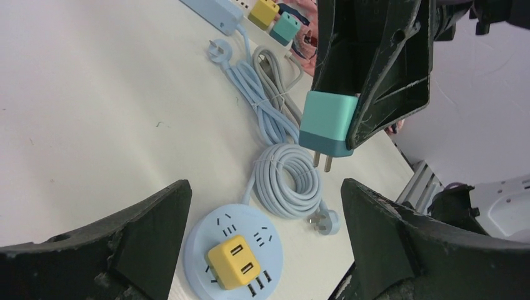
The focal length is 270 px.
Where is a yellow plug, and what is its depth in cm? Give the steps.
Location: (230, 259)
Edges: (222, 243), (244, 284)
Size in pixels = √((244 − 222)² + (284 − 243)²) = 47 px
Physical size ≈ 3.9 cm
Distance = focal length × physical size ÷ size in pixels = 270 × 3.9 ÷ 47 = 22.4 cm
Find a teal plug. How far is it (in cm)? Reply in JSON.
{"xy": [330, 107], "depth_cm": 19.6}
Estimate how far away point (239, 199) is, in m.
0.349
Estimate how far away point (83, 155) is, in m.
0.271
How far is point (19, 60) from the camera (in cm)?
27.9
